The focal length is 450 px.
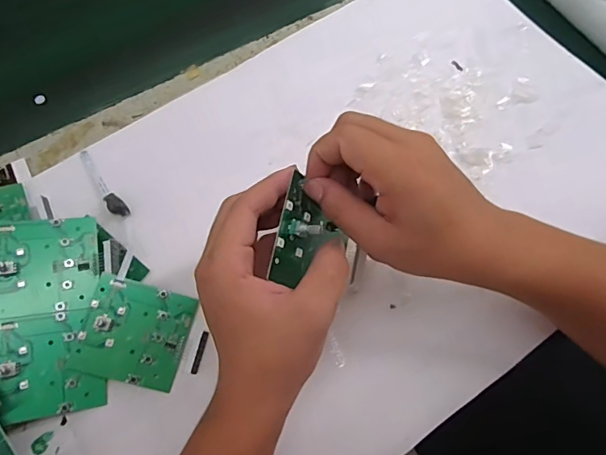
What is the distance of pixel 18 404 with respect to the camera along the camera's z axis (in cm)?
33.6

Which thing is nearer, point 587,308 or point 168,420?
point 587,308

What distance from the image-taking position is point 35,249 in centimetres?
36.1

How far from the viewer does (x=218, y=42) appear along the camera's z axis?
0.857 meters

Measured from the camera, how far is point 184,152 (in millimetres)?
424

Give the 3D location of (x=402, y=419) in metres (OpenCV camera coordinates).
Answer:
(0.075, 0.146, 0.344)

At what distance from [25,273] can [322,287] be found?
24.4 cm

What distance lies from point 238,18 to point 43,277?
0.657 metres

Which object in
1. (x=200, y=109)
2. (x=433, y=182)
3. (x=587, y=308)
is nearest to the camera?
(x=433, y=182)

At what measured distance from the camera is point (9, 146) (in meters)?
0.655

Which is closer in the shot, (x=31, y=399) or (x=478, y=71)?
(x=31, y=399)

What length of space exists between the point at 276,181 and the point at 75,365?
0.215m

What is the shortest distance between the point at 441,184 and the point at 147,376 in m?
0.260

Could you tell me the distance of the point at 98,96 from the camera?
0.768 m

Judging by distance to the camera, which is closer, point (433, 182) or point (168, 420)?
point (433, 182)

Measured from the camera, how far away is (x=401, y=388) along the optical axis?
353 millimetres

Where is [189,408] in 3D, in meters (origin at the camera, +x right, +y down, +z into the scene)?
(-0.088, 0.140, 0.352)

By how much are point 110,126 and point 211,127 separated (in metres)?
0.096

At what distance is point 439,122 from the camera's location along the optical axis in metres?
0.432

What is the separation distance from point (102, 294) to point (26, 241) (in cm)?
7.5

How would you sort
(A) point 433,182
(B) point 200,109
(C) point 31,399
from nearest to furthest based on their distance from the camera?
(A) point 433,182 → (C) point 31,399 → (B) point 200,109

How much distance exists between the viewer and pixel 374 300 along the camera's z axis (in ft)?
1.216

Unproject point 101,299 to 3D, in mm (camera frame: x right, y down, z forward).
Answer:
(-158, 56, 355)
